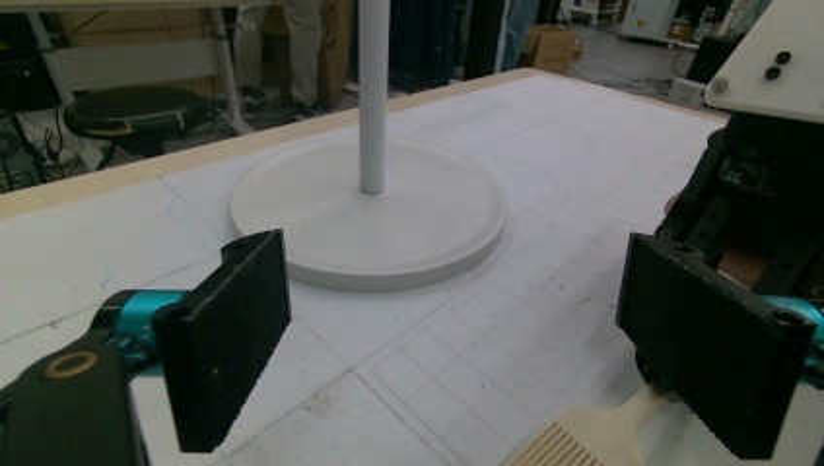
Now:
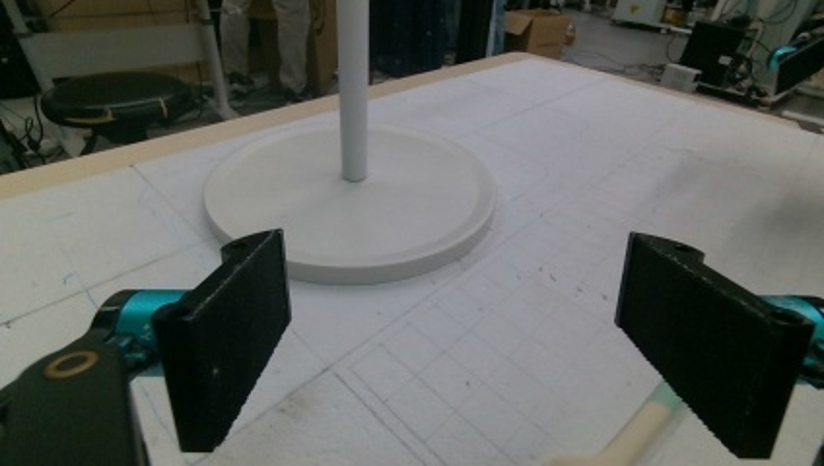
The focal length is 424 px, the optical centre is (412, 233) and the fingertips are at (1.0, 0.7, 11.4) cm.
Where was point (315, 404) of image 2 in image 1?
[340, 403]
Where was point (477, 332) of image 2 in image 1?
[490, 338]
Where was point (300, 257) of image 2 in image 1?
[322, 265]
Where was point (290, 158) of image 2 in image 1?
[310, 171]
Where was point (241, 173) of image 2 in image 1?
[264, 186]
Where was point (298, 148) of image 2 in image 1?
[317, 161]
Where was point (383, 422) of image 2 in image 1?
[403, 420]
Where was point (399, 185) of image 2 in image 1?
[414, 197]
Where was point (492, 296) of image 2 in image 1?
[504, 304]
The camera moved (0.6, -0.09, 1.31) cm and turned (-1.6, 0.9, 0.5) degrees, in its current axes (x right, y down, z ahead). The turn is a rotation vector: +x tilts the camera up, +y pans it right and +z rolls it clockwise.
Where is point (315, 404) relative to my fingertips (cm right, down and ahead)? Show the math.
Same point in image 1: (340, 403)
Lens distortion: small
With the camera's turn undone = (340, 403) rotated by (1.6, -0.9, -0.5) degrees = (335, 390)
Shift in x = 335 - 315 = 20 px
Pixels from centre = 335 - 412 = -77 px
Depth = (focal length * move right - pixels from centre * move ahead) / shift = (424 * 0.6 - (-77) * 1.31) / 20 = (254.4 - (-100.87)) / 20 = 355.27 / 20 = 17.8 cm
Right of the camera = (x - centre x) * depth / focal length = (315 - 412) * 17.8 / 424 = -4.1 cm
Down from the camera = (y - centre y) * depth / focal length = (404 - 233) * 17.8 / 424 = 7.2 cm
Offset = (right, down, depth) - fingertips = (-4.1, 7.2, 17.8) - (1.0, 0.7, 11.4) = (-5.1, 6.5, 6.4) cm
Between the fingers? no
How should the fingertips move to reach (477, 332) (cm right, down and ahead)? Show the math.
Same point in image 1: (490, 338)
Lens distortion: small
With the camera's turn undone = (490, 338) rotated by (1.6, -0.9, -0.5) degrees = (484, 325)
Shift in x = 484 - 477 = 7 px, too small to triangulate
Depth ≈ 21.5 cm
Right of the camera = (x - centre x) * depth / focal length = (477 - 412) * 21.5 / 424 = 3.3 cm
Down from the camera = (y - centre y) * depth / focal length = (332 - 233) * 21.5 / 424 = 5.0 cm
Offset = (right, down, depth) - fingertips = (3.3, 5.0, 21.5) - (1.0, 0.7, 11.4) = (2.3, 4.3, 10.1) cm
Between the fingers? no
